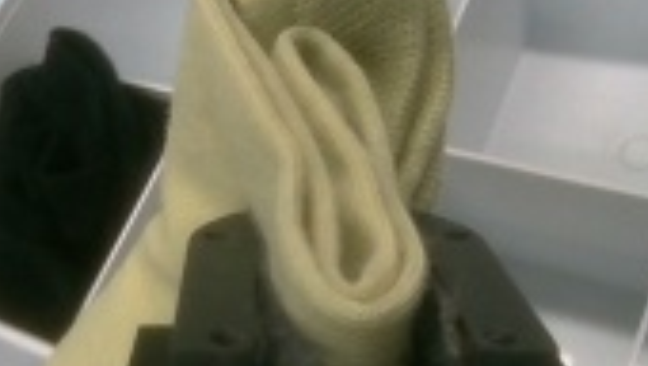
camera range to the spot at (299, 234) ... 3.2 inches
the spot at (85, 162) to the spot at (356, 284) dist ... 5.7 inches
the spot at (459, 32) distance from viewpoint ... 8.3 inches
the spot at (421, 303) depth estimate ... 3.3 inches
